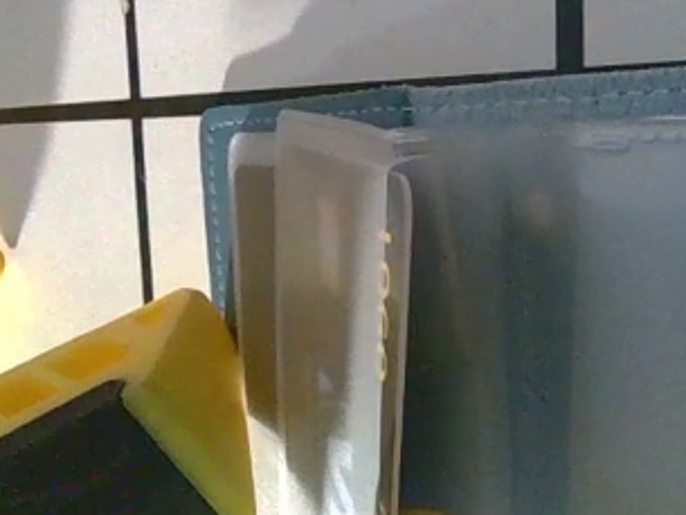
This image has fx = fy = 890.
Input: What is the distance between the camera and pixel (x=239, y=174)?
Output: 149 mm
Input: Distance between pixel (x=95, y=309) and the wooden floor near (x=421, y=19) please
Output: Wooden floor not found
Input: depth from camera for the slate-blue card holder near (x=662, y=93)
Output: 97 mm
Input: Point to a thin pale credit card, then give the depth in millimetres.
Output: (x=387, y=340), 110 mm
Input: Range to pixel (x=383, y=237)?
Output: 109 mm
